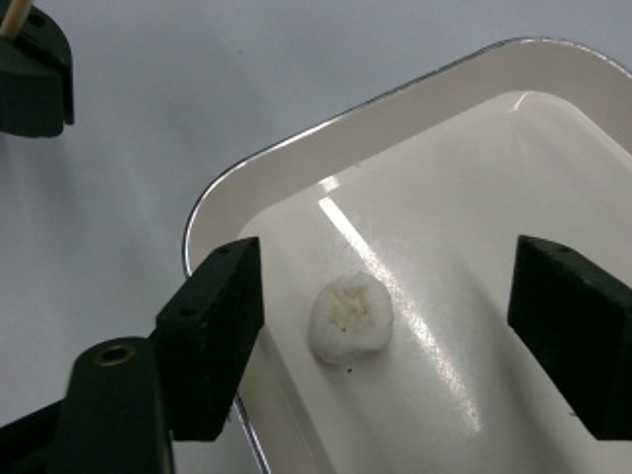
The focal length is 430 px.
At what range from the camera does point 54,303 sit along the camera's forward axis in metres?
0.140

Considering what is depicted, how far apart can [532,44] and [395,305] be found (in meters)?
0.102

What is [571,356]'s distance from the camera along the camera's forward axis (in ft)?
0.233

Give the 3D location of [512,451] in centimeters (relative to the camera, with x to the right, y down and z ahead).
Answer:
(4.7, 5.2, 10.0)

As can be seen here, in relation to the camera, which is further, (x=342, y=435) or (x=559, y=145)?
(x=559, y=145)

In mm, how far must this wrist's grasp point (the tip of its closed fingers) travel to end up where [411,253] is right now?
21

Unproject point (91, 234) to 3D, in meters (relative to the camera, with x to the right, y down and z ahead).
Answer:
(-0.075, -0.001, 0.151)

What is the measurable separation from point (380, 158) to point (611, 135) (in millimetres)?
79

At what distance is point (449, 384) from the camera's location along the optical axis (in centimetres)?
10.9

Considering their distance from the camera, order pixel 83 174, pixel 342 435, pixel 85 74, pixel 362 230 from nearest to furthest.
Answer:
1. pixel 342 435
2. pixel 362 230
3. pixel 83 174
4. pixel 85 74

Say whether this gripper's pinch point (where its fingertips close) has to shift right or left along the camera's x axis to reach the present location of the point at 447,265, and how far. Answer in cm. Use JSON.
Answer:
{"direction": "right", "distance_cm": 2.2}

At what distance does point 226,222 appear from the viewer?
0.441ft

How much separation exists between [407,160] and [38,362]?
129mm

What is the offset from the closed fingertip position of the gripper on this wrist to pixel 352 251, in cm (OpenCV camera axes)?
(-0.6, -0.2, 2.0)

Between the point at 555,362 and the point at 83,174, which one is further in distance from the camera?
the point at 83,174

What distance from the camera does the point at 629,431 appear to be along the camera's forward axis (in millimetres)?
63

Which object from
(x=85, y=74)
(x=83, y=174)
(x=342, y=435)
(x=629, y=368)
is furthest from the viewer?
(x=85, y=74)

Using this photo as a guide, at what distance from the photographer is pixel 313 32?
7.37 inches

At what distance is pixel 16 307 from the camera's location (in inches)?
5.54

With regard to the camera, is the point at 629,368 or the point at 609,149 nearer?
the point at 629,368

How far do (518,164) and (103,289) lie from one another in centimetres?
14.0

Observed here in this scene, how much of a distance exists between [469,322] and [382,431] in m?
0.037

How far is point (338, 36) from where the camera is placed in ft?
0.603

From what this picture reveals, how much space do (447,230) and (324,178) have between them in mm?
44

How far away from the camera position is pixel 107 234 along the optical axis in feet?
0.491

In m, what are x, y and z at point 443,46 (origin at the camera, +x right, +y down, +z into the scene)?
(0.053, -0.079, 0.173)

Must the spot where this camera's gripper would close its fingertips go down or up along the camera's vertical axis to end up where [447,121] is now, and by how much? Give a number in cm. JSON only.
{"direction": "up", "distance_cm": 4.8}
